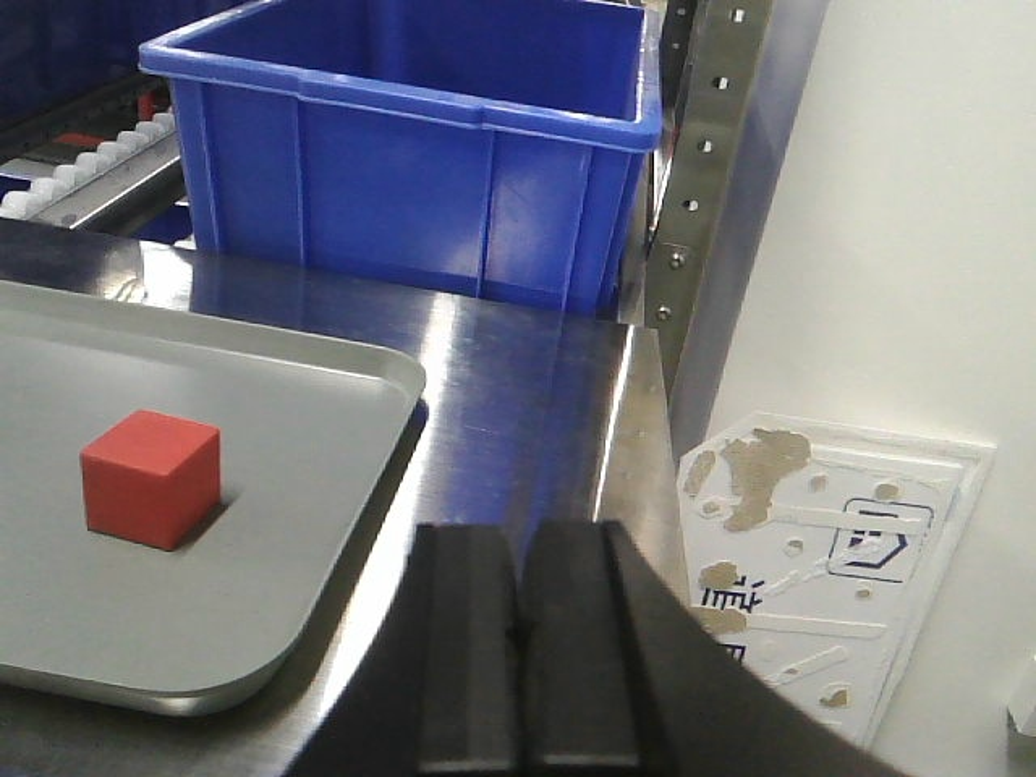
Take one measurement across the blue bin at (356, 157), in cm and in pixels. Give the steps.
True size ≈ 31.8 cm
Edges: (183, 157), (643, 157)
Size in pixels = 643 - 183 = 460 px
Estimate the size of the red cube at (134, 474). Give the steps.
True size ≈ 5.2 cm
Edges: (81, 461), (219, 495)
Size in pixels = sqrt((219 - 81)^2 + (495 - 461)^2) = 142 px
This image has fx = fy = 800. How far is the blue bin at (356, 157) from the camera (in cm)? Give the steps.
Distance = focal length * true size / size in pixels = 800 * 31.8 / 460 = 55.3 cm
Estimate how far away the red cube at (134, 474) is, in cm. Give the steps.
Distance = focal length * true size / size in pixels = 800 * 5.2 / 142 = 29.3 cm
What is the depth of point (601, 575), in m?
0.101
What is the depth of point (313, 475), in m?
0.354
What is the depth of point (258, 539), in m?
0.313
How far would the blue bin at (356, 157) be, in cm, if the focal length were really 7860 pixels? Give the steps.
Distance = focal length * true size / size in pixels = 7860 * 31.8 / 460 = 543.4 cm
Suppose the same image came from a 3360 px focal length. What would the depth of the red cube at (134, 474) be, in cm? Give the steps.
Distance = focal length * true size / size in pixels = 3360 * 5.2 / 142 = 123.0 cm
